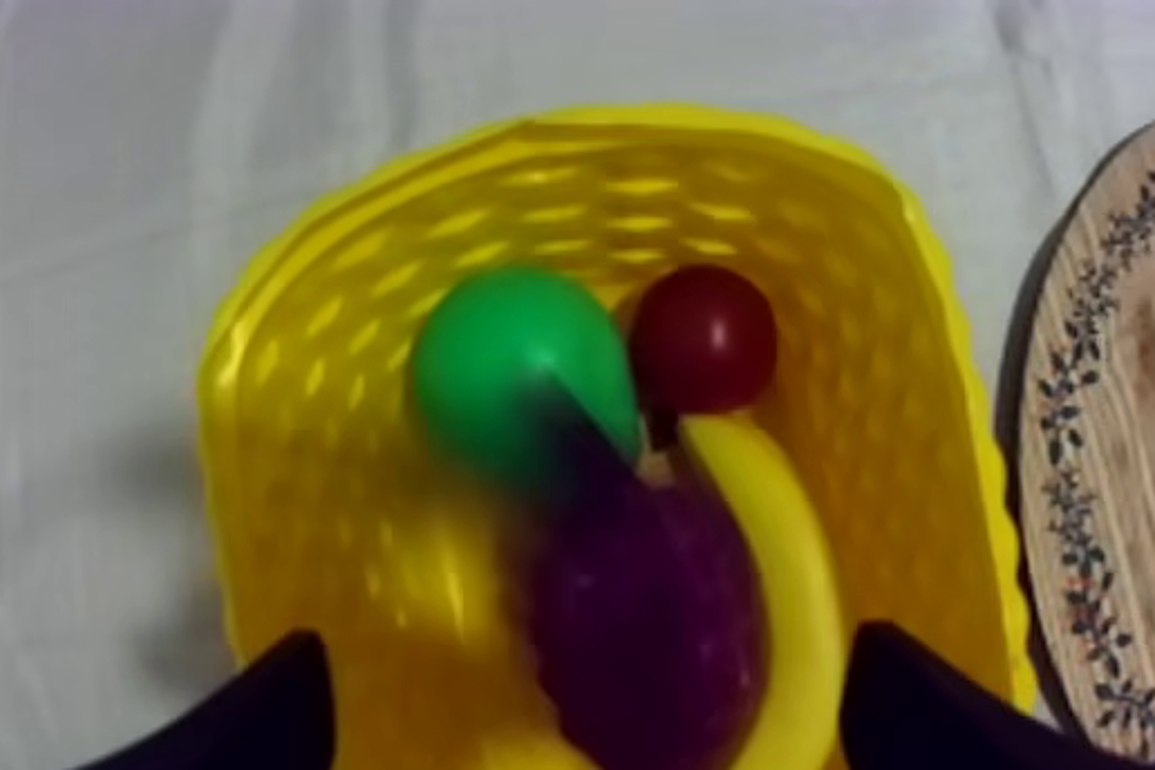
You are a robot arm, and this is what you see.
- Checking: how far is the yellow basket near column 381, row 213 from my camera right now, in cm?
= 21.5
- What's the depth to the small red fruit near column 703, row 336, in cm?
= 25.7
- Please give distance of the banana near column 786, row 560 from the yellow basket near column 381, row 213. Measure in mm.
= 155
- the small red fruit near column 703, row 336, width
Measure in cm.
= 4.6
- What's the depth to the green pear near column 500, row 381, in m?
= 0.241
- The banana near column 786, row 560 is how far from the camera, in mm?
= 258
